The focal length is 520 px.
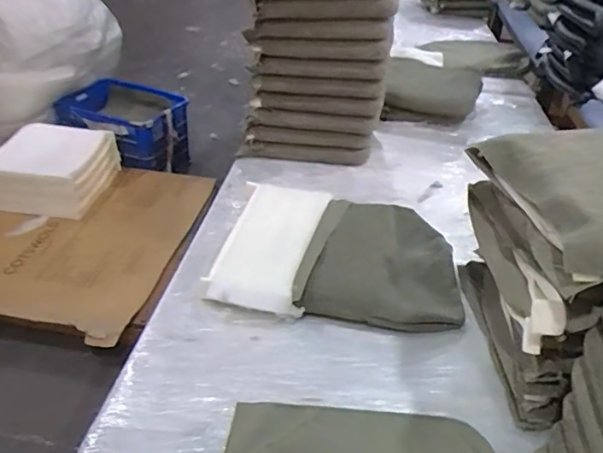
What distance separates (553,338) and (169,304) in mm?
801

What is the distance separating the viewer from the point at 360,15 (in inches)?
60.72

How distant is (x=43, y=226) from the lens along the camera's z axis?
89.65 inches

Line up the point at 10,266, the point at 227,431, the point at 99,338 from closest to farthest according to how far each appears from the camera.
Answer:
the point at 227,431 → the point at 99,338 → the point at 10,266

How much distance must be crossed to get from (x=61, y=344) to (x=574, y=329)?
1758 millimetres

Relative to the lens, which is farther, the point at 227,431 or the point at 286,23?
the point at 286,23

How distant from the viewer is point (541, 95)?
2455mm

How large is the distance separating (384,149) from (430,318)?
87.4cm

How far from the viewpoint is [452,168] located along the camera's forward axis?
5.916ft

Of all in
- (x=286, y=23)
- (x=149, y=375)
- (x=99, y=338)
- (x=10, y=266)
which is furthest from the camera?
(x=10, y=266)

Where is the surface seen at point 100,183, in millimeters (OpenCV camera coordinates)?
(-959, -206, 2474)

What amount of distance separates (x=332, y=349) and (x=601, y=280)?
1.782ft

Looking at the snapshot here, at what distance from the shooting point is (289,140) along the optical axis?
5.858 ft

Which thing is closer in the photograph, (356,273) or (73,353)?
(356,273)

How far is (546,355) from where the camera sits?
0.895 metres

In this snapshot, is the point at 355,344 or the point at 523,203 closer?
the point at 523,203

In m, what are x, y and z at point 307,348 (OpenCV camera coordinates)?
(0.014, 0.258, 1.098)

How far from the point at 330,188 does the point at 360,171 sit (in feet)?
0.496

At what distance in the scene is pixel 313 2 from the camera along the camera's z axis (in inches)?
59.96

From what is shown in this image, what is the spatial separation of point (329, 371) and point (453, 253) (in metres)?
0.502

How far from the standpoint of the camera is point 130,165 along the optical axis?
280.2cm

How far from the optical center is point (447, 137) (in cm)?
198.3

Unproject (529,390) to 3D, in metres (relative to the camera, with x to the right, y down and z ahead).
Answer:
(0.405, 0.291, 0.923)
